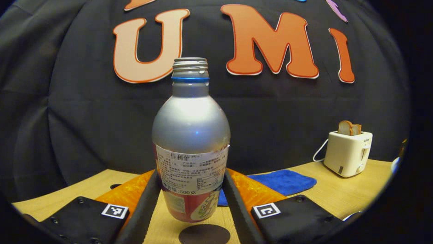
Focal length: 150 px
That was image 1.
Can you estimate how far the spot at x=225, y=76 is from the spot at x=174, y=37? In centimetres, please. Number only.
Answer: 23.7
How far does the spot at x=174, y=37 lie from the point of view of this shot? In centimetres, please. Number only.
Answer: 40.7
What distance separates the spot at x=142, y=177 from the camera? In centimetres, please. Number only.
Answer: 11.3
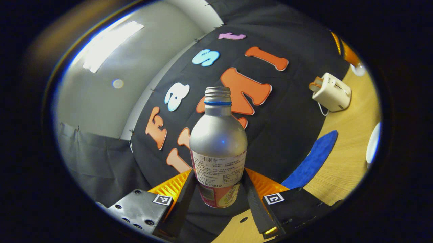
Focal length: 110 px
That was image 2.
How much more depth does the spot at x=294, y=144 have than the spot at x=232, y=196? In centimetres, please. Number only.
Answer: 26.8
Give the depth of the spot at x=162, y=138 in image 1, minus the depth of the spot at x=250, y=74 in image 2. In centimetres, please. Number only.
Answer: -44.2
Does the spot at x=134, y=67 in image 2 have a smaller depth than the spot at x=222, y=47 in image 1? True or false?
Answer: false
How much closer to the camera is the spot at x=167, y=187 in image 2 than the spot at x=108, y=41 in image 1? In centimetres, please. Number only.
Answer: 29.3
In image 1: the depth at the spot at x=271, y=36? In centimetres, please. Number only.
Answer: 43.5
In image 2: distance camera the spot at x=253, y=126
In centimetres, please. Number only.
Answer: 47.2
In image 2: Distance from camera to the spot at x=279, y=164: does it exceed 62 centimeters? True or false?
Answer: false
